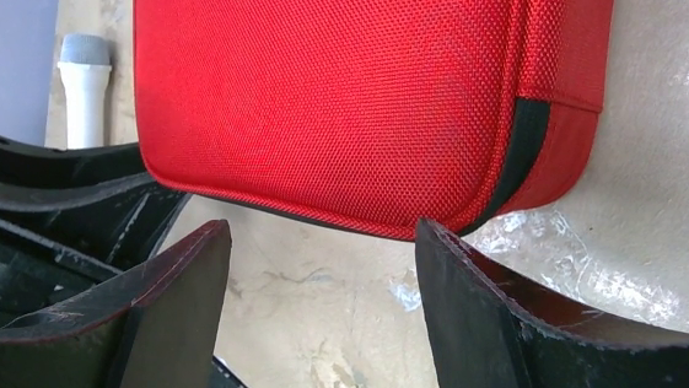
**from the fingertips, is the black strip under 3 cm away**
no

